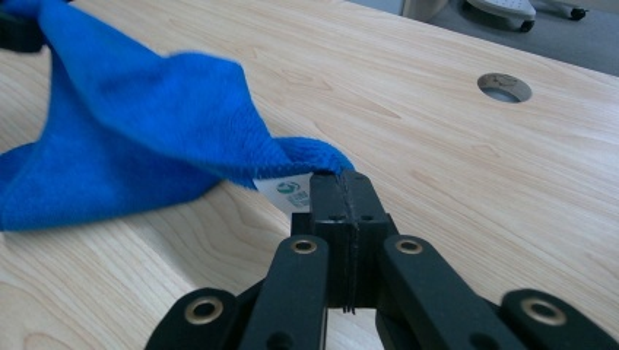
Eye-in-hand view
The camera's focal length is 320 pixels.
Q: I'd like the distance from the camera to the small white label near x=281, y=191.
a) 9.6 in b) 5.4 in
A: b)
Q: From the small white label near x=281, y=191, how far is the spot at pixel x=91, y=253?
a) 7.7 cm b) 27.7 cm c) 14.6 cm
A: c)
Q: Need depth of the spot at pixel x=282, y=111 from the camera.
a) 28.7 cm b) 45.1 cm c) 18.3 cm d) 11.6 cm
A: a)
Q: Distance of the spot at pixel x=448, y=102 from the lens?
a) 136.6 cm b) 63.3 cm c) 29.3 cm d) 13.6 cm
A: c)
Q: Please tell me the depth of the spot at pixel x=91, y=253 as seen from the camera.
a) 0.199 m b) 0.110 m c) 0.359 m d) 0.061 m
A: a)
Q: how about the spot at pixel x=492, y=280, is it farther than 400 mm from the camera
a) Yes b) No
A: b)
